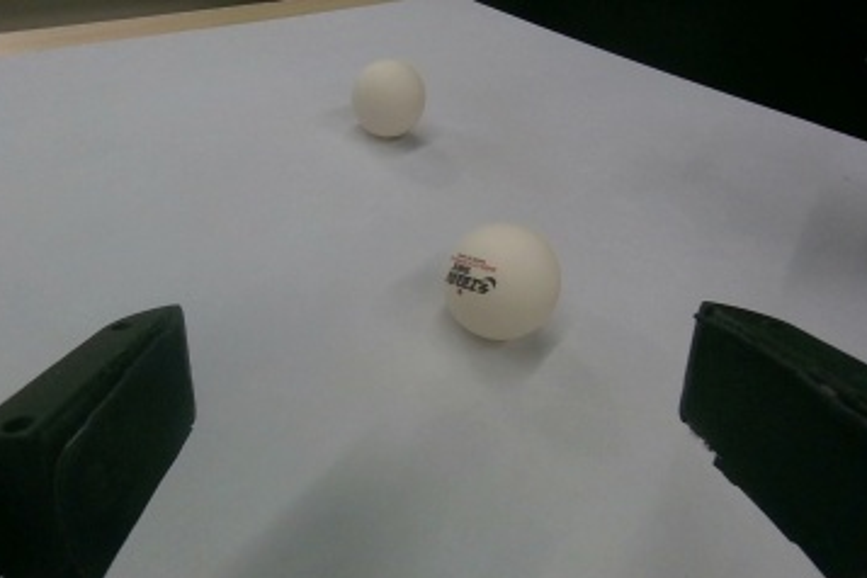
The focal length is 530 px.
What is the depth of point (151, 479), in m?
0.07
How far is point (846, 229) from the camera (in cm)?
28.7
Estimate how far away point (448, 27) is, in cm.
45.5
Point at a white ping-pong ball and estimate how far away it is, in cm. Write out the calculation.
Pixel: (503, 278)
Edges: (502, 224), (502, 338)
Size in the image = 338 - 224 = 114 px
Physical size ≈ 3.7 cm
Distance = focal length · physical size / size in the image = 530 · 3.7 / 114 = 17.2 cm
